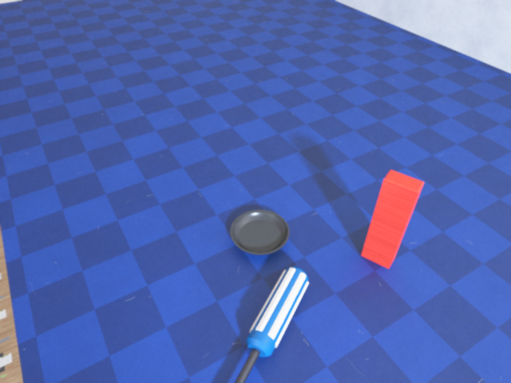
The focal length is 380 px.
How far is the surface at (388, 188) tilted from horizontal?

90 degrees

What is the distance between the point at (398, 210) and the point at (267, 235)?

12.3cm

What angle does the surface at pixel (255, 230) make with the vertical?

90 degrees

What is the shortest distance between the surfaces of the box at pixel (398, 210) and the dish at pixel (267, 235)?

6.6cm

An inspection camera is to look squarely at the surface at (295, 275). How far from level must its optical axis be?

83 degrees

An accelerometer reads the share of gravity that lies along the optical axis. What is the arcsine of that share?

43 degrees

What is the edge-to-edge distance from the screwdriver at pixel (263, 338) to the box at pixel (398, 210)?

6.1cm

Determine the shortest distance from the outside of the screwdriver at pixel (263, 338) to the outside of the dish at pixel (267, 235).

2.4cm

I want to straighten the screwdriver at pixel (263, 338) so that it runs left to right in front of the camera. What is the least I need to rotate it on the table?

62 degrees

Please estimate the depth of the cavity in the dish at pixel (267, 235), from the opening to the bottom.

0.7cm

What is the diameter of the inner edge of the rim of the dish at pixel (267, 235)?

5.2cm

